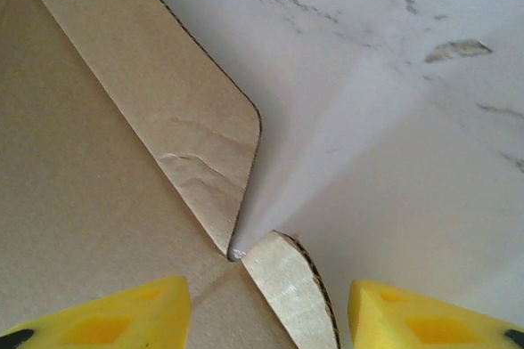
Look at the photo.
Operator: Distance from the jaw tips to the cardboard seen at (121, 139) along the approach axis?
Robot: Approx. 2.4 in.
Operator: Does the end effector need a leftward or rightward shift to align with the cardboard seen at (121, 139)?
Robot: Hmm, left.
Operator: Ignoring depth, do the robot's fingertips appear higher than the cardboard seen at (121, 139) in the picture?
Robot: No.
